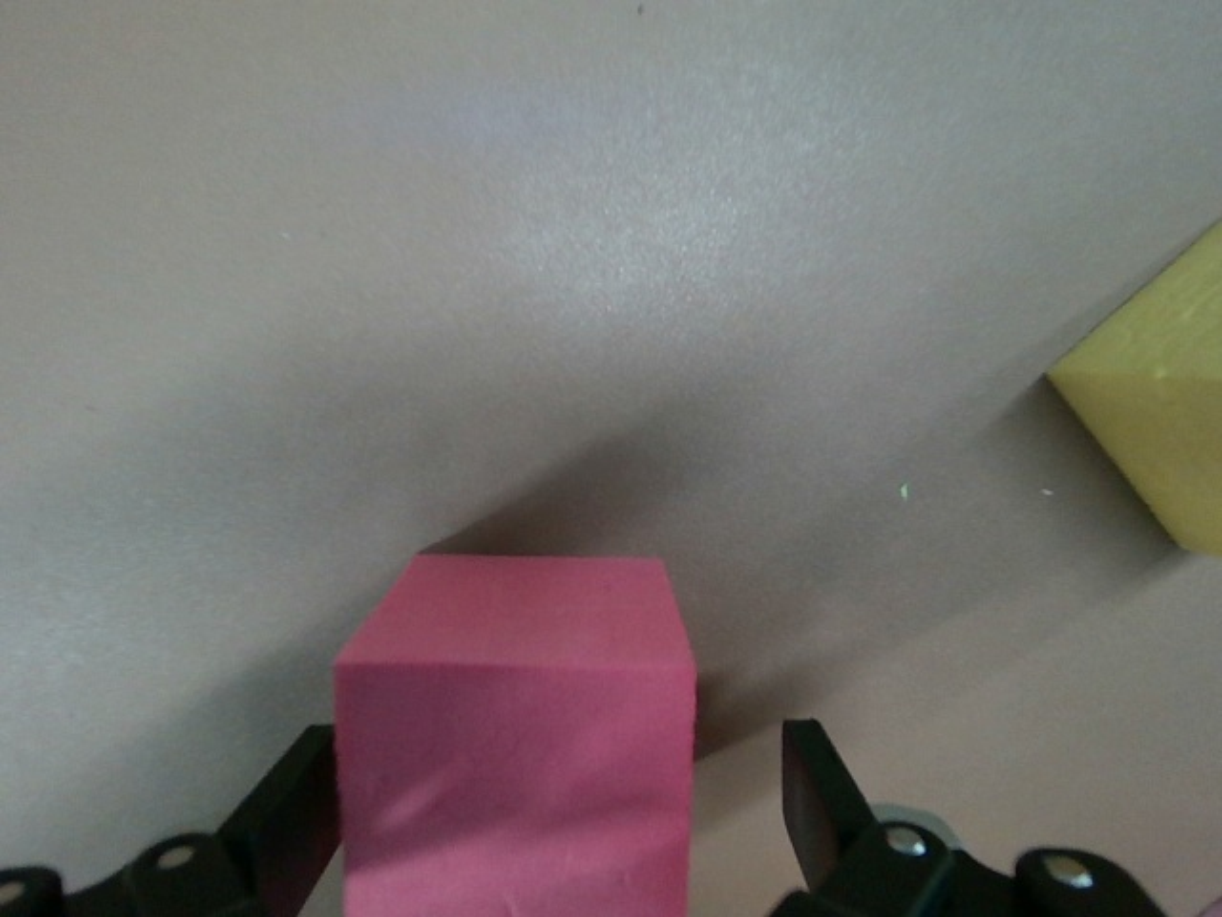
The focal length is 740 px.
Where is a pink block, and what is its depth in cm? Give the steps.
Pixel: (516, 692)
Opposite edges: (337, 736), (692, 736)
Apparent size = 692 − 337 = 355 px
Real size ≈ 5.7 cm
Distance from the camera = focal length × real size / apparent size = 740 × 5.7 / 355 = 11.9 cm
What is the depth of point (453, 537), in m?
0.177
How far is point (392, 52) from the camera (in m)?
0.158
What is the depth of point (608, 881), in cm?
12.4
